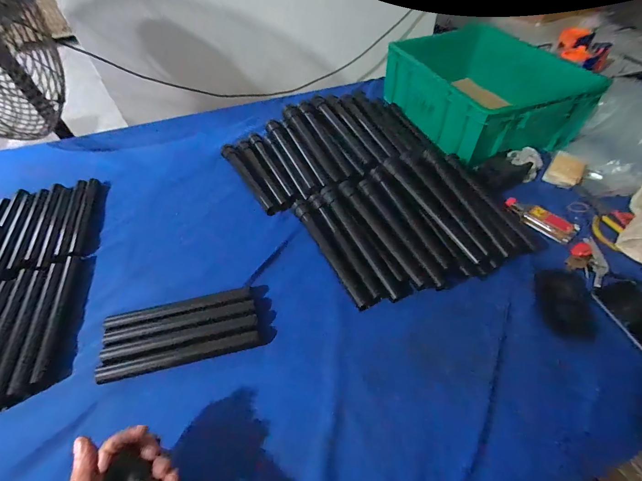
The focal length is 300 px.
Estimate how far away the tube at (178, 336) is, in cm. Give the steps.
Edge pixels: (99, 358), (257, 320)
Actual span ≈ 23.9 cm
Span in pixels = √((257 - 99)² + (358 - 320)²) = 163 px
Depth = focal length · actual span / span in pixels = 300 · 23.9 / 163 = 44.0 cm
